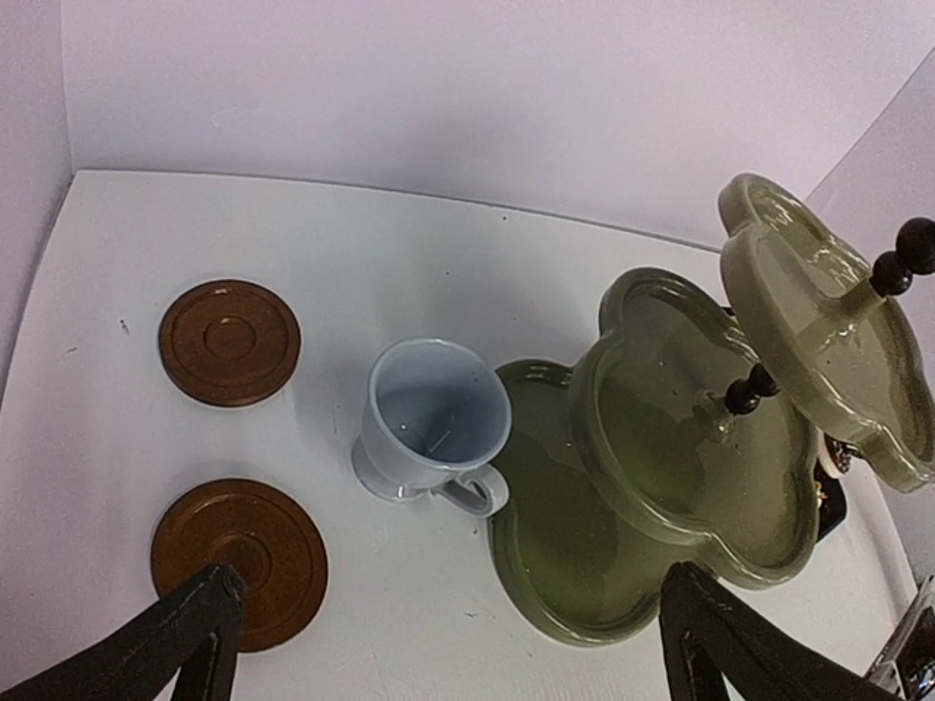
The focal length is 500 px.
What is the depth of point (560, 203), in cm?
63.7
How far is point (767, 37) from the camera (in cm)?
45.8
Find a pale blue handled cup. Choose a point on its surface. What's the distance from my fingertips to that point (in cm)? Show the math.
Where the fingertips would meet: at (452, 598), depth: about 9.3 cm
Pale blue handled cup: at (430, 431), depth: about 33.8 cm
Ahead = object depth - fingertip depth = 33.8 - 9.3 = 24.5 cm
Right of the fingertips: about -1.6 cm
Down from the fingertips: about 0.9 cm
Total distance = sqrt(ahead^2 + right^2 + down^2) = sqrt(24.5^2 + (-1.6)^2 + 0.9^2) = 24.6 cm
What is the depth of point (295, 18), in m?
0.360
